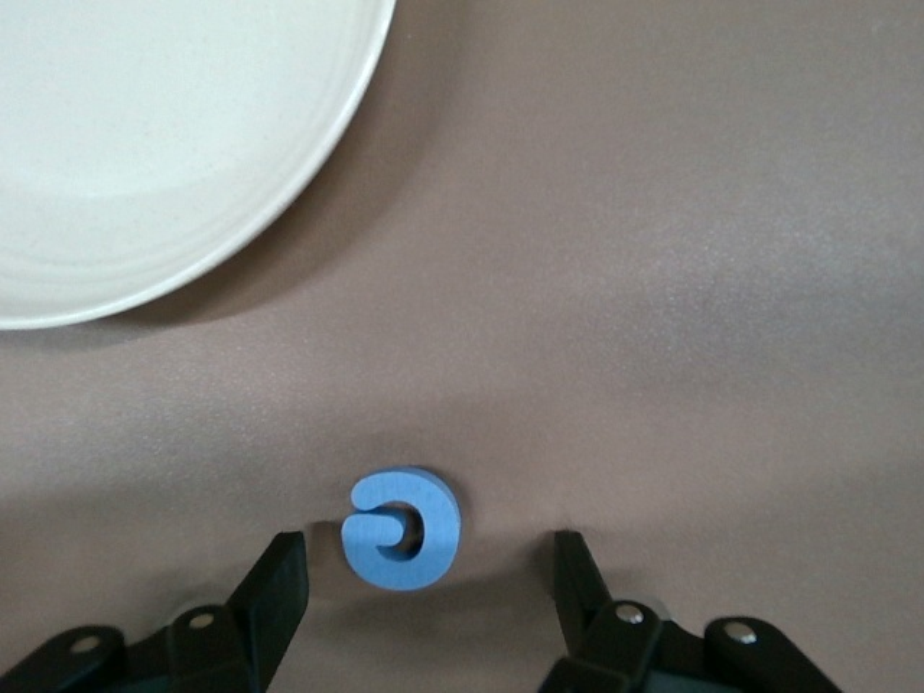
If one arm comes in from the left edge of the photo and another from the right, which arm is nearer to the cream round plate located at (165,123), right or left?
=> Left
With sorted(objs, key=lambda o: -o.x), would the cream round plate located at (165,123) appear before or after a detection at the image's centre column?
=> After
